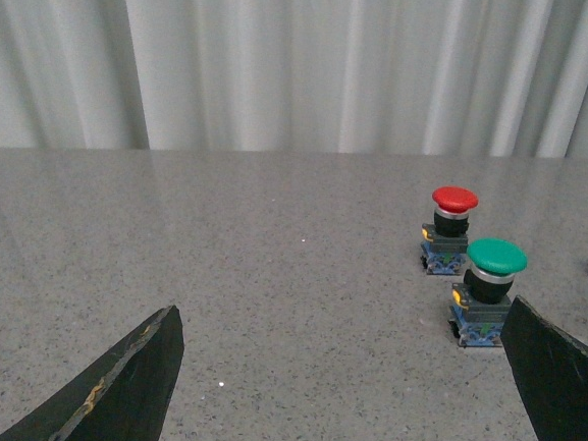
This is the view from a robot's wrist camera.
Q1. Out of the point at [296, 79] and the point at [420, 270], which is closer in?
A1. point at [420, 270]

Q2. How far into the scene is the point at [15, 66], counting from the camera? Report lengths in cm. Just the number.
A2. 64

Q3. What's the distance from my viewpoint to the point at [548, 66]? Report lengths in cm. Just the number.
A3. 63

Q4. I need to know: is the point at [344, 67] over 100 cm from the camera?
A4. No

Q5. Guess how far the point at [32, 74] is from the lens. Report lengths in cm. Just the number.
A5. 66

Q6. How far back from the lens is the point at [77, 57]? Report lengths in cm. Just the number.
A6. 61

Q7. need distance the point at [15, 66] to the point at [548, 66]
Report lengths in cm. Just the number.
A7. 83

